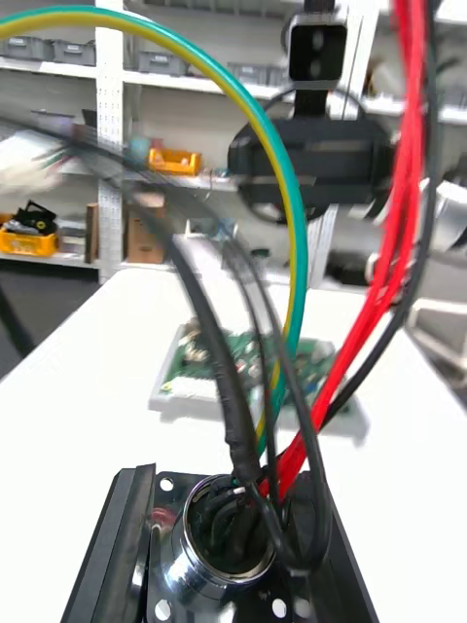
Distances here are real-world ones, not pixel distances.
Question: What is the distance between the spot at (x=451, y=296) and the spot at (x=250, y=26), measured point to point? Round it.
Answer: Approximately 2.3 m.

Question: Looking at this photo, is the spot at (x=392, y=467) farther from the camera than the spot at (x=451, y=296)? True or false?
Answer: False.

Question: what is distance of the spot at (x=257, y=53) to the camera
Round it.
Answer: Approximately 2.5 m.

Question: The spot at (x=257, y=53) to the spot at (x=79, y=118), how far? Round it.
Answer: Approximately 1.3 m.

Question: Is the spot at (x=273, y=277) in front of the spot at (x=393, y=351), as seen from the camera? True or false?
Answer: False.

